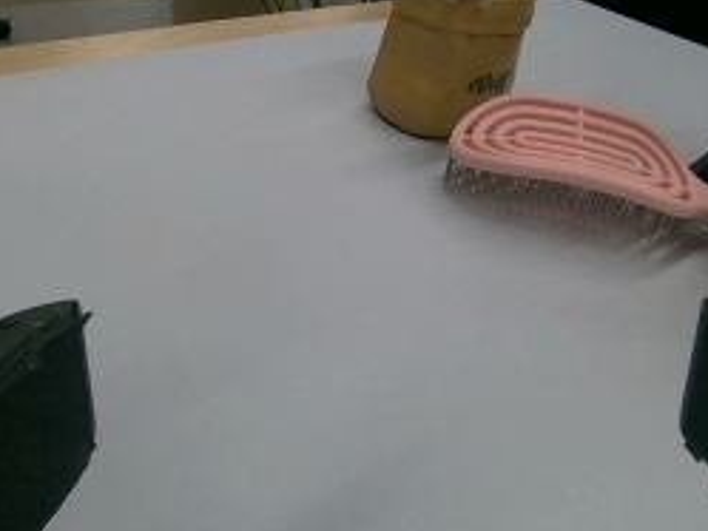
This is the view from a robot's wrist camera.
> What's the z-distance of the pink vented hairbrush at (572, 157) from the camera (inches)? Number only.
12
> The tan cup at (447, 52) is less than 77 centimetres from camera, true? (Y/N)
Y
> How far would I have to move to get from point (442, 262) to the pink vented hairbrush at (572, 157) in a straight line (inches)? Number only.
4
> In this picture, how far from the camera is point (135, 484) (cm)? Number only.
16
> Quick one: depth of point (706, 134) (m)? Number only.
0.42
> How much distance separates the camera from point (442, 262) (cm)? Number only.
27
